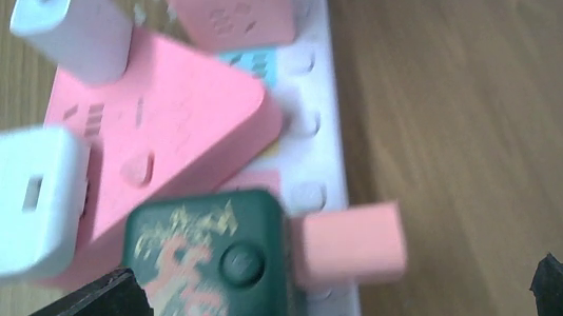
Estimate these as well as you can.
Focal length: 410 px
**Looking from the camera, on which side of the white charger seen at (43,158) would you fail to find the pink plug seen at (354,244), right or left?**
left

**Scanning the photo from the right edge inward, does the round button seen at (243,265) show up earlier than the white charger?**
yes

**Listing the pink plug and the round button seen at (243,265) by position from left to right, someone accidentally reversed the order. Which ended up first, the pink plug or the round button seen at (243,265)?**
the pink plug

